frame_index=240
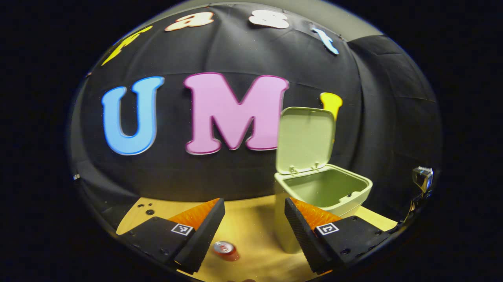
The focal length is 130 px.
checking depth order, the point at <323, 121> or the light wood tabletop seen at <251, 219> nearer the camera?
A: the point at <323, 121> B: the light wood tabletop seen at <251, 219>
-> A: the point at <323, 121>
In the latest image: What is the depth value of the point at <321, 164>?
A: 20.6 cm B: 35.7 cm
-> B: 35.7 cm
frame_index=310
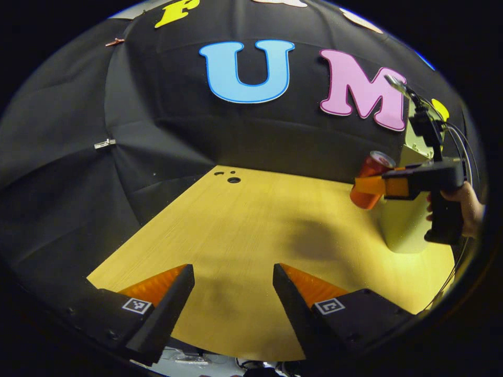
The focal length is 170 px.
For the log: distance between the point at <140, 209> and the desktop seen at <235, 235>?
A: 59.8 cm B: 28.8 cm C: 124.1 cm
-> A: 59.8 cm
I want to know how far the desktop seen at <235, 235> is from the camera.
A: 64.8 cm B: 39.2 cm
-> B: 39.2 cm
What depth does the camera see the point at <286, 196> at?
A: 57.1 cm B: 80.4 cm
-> A: 57.1 cm
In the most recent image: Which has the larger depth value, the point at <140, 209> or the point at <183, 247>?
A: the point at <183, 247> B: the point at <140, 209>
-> B: the point at <140, 209>
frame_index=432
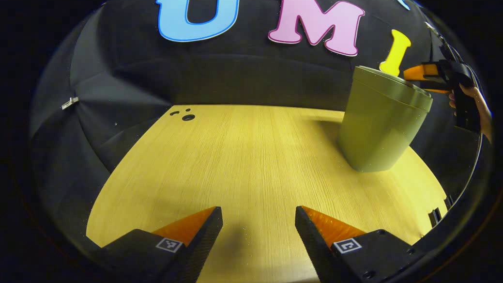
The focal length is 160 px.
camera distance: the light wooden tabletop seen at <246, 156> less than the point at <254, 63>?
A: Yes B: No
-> A: Yes
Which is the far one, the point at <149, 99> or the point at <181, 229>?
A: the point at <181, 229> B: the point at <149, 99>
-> B: the point at <149, 99>
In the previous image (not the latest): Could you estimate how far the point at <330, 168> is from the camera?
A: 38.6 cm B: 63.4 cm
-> B: 63.4 cm
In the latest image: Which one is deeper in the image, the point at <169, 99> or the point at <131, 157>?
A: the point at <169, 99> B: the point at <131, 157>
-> A: the point at <169, 99>
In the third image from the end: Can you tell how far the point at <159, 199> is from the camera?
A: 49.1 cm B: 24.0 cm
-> A: 49.1 cm
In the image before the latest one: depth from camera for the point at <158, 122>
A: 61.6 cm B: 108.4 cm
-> A: 61.6 cm
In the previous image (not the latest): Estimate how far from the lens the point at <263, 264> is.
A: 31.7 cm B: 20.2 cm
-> A: 31.7 cm
